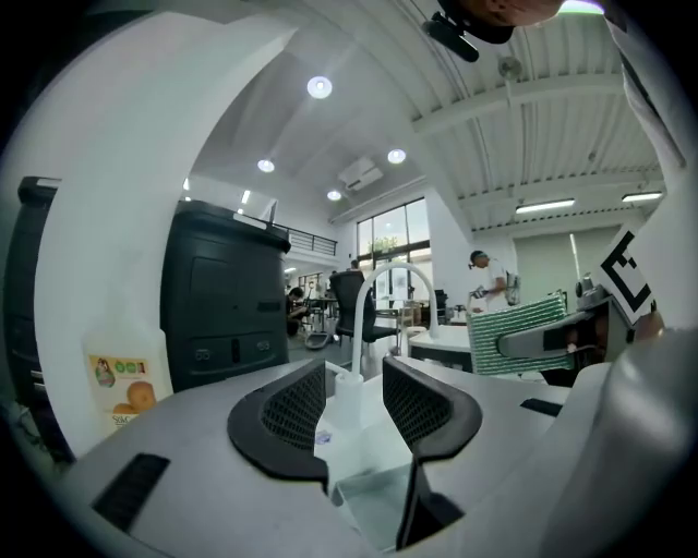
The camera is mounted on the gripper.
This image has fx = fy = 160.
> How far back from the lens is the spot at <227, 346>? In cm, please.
46.3 centimetres
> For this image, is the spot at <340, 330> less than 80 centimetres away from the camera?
no
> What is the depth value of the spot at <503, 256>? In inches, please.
121.4 inches
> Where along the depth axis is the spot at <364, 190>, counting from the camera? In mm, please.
5564 millimetres
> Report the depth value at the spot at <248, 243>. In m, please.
0.575 metres
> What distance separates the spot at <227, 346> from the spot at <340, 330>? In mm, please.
1097 millimetres
